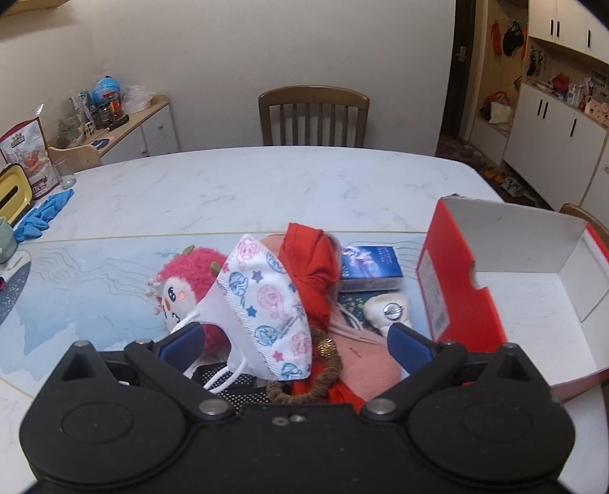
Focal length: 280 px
| dist the small white plush at pixel [388, 312] to the pink-haired plush doll at pixel [183, 285] | 18.2 cm. |
| distance from camera to the empty red shoebox at pixel [449, 274] | 22.9 cm. |
| the pink cloth at pixel [365, 353] camera depth | 21.2 cm. |
| camera depth of the small white plush at pixel [388, 312] | 25.3 cm. |
| the red cloth at pixel [312, 258] distance from lens | 23.4 cm. |
| nearer to lens (the spot at [159, 117] / the pink-haired plush doll at pixel [183, 285]) | The pink-haired plush doll at pixel [183, 285]. |
| the blue card box at pixel [371, 266] or the patterned face mask at pixel [267, 304] in front | The patterned face mask. |
| the spot at [431, 316]/the spot at [374, 129] farther from lens | The spot at [374, 129]. |
